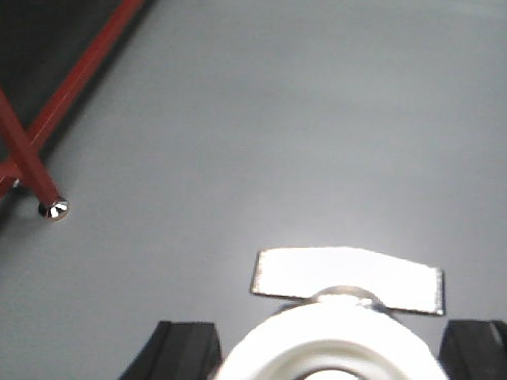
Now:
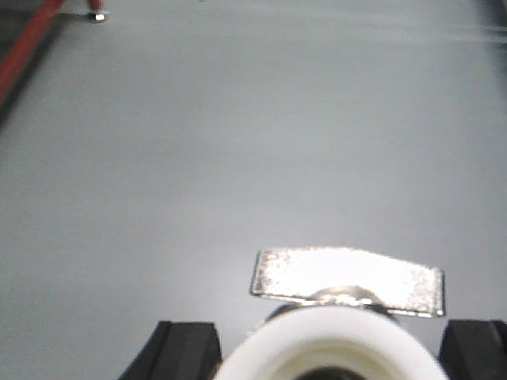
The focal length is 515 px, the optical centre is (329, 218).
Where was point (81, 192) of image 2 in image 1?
[182, 137]
